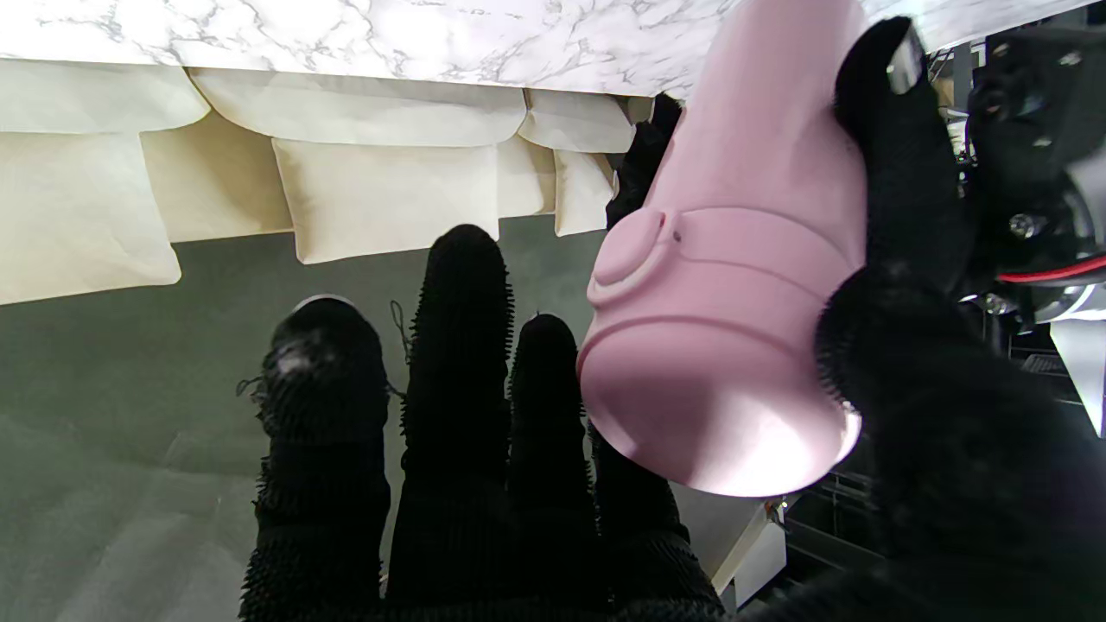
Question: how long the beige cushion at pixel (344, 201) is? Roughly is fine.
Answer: 11 inches

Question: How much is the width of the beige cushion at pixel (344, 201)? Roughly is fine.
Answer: 5 inches

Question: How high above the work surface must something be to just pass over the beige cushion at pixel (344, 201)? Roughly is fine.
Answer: 6 inches

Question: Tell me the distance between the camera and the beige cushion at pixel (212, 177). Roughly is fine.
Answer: 20 inches

